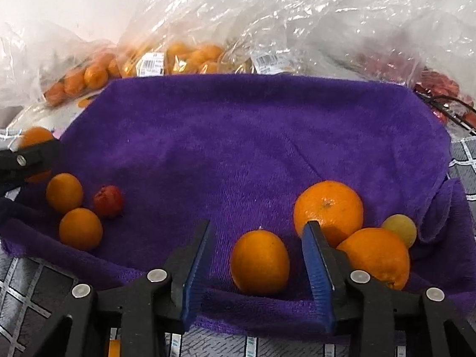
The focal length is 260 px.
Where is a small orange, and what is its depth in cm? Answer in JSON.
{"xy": [260, 261], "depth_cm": 12.1}
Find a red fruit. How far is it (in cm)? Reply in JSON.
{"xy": [108, 200], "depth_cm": 16.3}
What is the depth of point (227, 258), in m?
0.149
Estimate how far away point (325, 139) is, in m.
0.222
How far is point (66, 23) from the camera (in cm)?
35.6
